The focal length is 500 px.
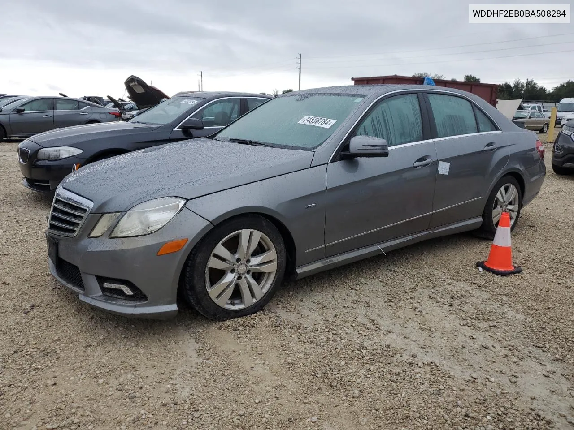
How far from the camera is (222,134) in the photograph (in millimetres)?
4559

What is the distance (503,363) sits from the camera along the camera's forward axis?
9.61ft

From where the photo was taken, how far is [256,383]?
2.70 metres

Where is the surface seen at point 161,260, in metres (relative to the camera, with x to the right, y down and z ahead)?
(-0.74, 0.26, 2.91)

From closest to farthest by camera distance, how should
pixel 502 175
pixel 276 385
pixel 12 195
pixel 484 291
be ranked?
pixel 276 385 < pixel 484 291 < pixel 502 175 < pixel 12 195

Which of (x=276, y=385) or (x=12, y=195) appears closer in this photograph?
(x=276, y=385)

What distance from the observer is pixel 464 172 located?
450cm

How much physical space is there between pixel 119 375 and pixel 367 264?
2.43 metres

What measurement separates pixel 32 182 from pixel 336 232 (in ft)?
14.5

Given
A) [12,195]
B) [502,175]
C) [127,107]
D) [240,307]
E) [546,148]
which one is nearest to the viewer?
[240,307]

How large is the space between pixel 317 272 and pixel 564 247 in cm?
295

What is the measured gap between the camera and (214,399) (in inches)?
100

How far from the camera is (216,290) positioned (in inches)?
124

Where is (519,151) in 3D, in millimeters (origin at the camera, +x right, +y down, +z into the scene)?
(2361, -646, 5047)

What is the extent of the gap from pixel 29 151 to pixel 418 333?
5170mm

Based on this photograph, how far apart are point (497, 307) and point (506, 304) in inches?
3.8

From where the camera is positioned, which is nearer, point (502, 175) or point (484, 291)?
point (484, 291)

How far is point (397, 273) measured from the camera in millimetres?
4254

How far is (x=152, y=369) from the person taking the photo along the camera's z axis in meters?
2.80

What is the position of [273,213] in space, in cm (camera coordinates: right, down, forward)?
(-9, -1, 328)

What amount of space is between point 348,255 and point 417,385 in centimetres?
131

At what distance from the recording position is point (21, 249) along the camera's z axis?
469 cm

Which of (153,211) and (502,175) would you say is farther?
(502,175)
